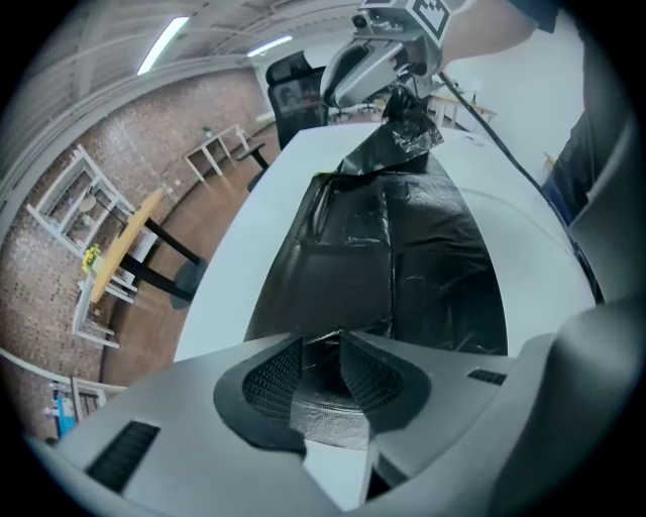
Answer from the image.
Input: The spot at (231, 140) is how far from the camera, in m? A rough figure will do. Just the number.
Output: 3.2
Input: Check whether the spot at (194, 176) lies at a greater depth than the spot at (230, 133).
Output: no
Input: Say the depth of the spot at (282, 157). [m] A rough figure will do. Just the number.
Output: 0.3
Input: Is the spot at (246, 135) or the spot at (315, 278) the nearer one?
Output: spot at (315, 278)
